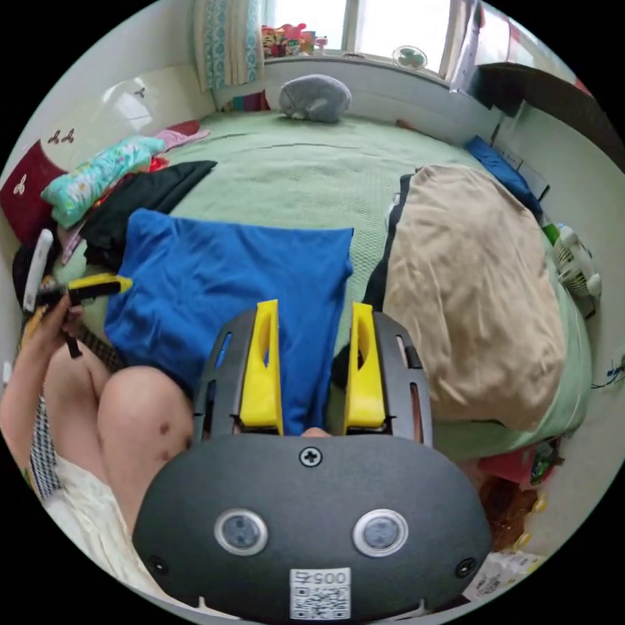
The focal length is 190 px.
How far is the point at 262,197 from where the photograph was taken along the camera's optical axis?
1.336 feet

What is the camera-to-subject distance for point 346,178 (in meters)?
0.445

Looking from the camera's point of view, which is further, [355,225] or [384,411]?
[355,225]

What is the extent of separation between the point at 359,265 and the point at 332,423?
245 millimetres

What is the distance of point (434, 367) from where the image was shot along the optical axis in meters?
0.163

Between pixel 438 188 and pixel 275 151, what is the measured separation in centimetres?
59.5

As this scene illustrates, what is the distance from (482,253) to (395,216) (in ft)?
0.559

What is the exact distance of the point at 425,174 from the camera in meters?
0.244

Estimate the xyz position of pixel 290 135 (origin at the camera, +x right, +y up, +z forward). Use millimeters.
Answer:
(-105, 797, 654)

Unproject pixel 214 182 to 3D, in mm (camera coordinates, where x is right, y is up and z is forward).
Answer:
(-288, 374, 447)

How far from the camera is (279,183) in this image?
17.08 inches

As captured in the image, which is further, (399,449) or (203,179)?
(203,179)

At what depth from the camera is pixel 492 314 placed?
15.7cm

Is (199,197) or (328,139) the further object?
(328,139)

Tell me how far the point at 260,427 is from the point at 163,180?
0.705m

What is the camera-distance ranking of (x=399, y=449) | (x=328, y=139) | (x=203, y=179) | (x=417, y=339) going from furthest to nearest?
(x=328, y=139) → (x=203, y=179) → (x=417, y=339) → (x=399, y=449)

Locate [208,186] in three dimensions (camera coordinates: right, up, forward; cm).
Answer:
(-30.2, 36.0, 44.0)

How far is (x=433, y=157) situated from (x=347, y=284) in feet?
3.002

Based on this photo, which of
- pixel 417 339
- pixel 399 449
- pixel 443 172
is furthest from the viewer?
pixel 443 172

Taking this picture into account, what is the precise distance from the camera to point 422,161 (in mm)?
572

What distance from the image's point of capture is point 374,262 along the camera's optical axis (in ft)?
1.028

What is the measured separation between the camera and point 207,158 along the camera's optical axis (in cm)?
55.6

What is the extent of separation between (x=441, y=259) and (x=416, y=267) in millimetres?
33
